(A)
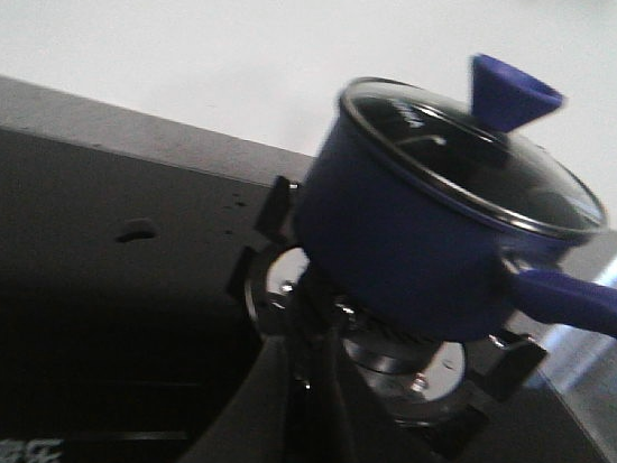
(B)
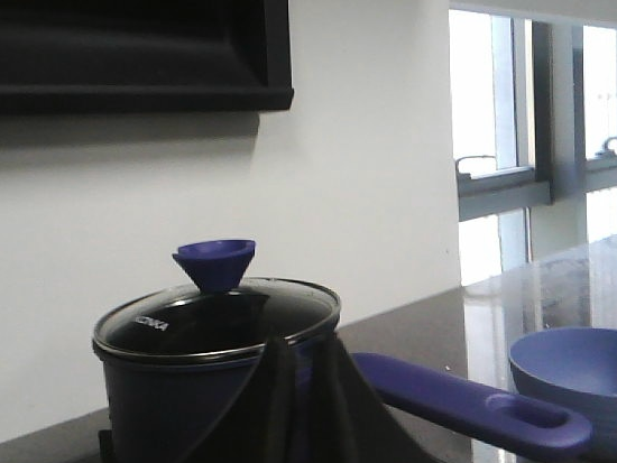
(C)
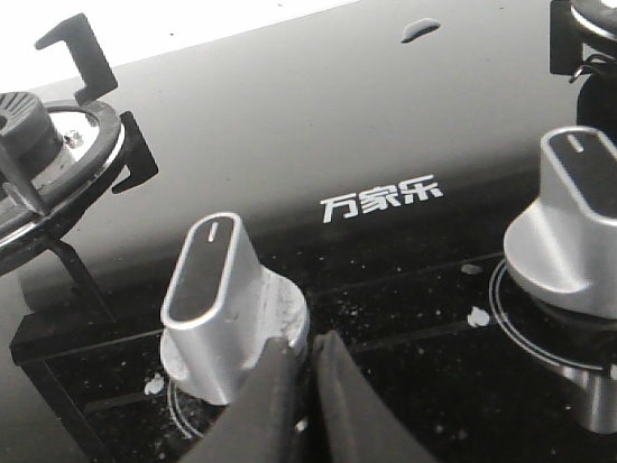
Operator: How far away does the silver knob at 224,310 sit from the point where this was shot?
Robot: 0.132 m from the camera.
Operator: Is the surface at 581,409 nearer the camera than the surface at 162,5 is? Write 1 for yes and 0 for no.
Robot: 1
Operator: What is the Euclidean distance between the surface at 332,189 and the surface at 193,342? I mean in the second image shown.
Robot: That's roughly 0.465 m.
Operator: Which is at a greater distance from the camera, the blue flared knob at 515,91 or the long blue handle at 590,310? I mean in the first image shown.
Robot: The blue flared knob is more distant.
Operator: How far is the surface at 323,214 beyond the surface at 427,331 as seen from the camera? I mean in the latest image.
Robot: Looks like 0.061 m.
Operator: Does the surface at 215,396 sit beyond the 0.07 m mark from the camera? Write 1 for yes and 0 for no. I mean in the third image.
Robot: 1
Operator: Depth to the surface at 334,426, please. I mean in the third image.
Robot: 0.075 m or so.
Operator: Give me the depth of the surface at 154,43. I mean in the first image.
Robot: It's roughly 0.495 m from the lens.
